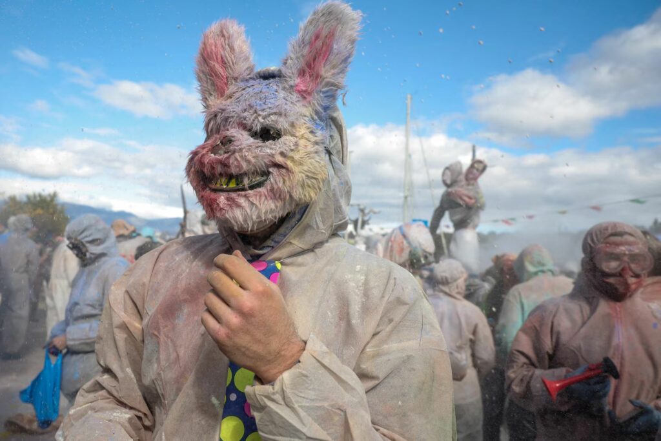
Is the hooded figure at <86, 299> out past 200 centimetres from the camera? yes
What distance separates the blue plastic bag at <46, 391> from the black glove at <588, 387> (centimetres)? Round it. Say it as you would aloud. two hundred fifty-five centimetres
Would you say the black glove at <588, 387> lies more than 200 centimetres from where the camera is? yes
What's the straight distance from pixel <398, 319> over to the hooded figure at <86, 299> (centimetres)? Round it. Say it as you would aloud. two hundred fourteen centimetres
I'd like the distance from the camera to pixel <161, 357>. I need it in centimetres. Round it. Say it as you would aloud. one hundred sixty centimetres
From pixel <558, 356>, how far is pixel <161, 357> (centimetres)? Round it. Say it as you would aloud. one hundred sixty-four centimetres
